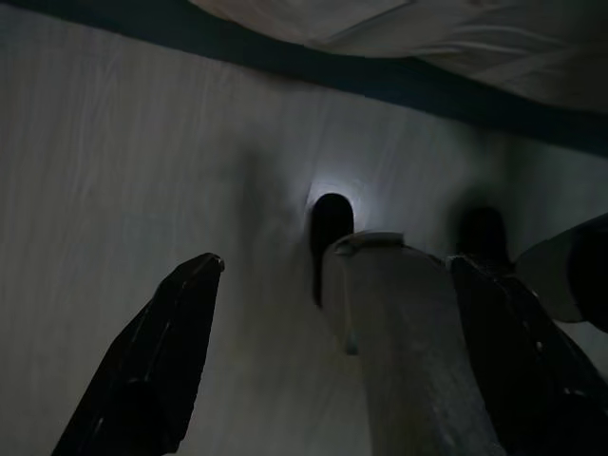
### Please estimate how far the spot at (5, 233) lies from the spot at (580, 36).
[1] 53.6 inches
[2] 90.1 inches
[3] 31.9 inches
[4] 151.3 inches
3

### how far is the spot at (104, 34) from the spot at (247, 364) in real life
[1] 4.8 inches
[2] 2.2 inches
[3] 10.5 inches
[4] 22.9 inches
4

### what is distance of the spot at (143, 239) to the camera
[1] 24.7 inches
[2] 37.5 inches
1

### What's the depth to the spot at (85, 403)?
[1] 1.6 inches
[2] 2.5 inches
2

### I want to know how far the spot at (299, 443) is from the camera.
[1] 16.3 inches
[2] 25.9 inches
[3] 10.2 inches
2

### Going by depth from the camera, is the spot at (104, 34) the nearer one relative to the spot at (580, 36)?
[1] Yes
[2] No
2

